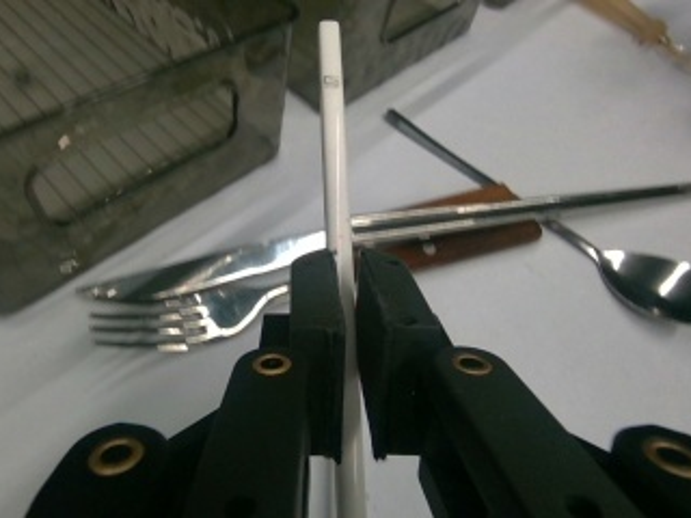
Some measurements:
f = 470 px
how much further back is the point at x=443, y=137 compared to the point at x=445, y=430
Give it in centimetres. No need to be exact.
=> 21 centimetres.
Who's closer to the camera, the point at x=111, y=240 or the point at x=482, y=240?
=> The point at x=111, y=240.
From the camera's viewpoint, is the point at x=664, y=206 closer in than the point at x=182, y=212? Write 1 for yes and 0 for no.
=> 0
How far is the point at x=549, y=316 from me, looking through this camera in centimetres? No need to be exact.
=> 22 centimetres.
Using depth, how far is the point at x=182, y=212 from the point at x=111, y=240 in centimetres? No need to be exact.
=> 4 centimetres.
